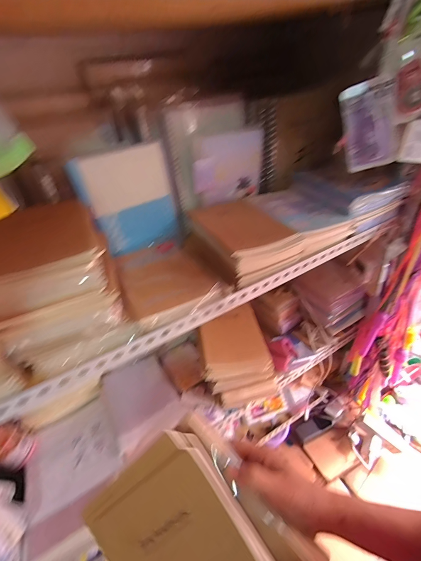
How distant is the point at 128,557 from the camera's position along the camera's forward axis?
289 millimetres

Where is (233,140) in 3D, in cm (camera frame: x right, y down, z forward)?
(5.0, -30.6, 61.6)

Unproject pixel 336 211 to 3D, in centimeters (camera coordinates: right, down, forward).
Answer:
(26.4, -14.5, 59.2)

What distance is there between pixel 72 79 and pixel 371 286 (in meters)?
0.817

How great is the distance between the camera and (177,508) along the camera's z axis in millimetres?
286

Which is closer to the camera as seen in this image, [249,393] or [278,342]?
[249,393]

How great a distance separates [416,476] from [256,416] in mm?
563

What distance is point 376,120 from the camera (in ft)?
1.446

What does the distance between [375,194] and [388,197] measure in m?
0.052

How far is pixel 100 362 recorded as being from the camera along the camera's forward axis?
400mm

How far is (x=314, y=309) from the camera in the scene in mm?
831

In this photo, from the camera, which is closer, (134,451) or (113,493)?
(113,493)

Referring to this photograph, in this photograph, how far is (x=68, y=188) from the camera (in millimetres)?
547

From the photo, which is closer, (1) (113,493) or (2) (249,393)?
(1) (113,493)

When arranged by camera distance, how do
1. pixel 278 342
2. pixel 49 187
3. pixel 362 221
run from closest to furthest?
1. pixel 49 187
2. pixel 362 221
3. pixel 278 342

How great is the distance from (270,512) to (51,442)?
1.782 feet

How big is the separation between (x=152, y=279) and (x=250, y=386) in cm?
37.0

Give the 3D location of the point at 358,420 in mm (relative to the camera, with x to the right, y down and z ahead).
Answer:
(504, 477, 961)

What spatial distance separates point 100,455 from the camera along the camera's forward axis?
23.15 inches

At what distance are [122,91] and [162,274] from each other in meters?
0.409

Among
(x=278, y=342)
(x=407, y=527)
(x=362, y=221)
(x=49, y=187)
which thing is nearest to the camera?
(x=407, y=527)

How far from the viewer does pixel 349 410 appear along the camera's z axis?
1.006m

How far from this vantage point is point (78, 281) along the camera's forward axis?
0.354 meters
